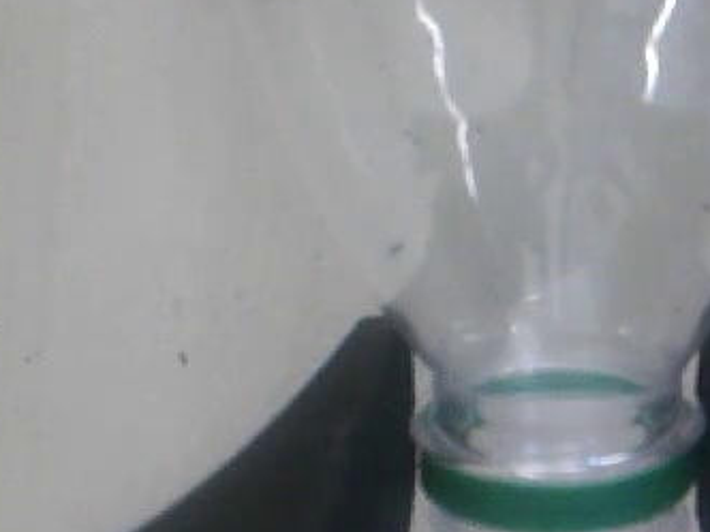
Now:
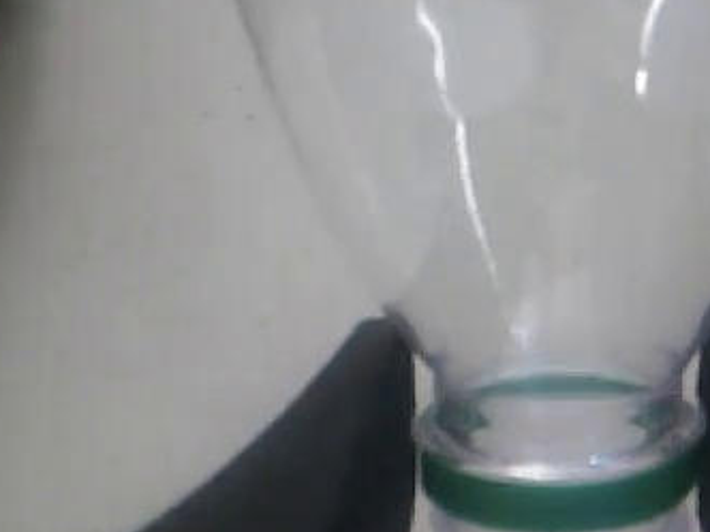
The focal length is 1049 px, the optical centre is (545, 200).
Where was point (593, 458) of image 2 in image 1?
moved
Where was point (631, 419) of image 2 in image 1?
moved
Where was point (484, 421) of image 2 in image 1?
moved
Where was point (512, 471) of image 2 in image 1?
moved
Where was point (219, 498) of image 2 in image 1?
on the gripper
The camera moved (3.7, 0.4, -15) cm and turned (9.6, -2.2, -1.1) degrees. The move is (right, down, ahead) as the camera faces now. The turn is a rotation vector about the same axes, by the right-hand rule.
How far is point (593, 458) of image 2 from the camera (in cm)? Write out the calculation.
Match in image 1: it moved, so can't triangulate
Depth by eye ≈ 10.8 cm
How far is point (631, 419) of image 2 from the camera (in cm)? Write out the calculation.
Match in image 1: it moved, so can't triangulate
Depth by eye ≈ 11.4 cm
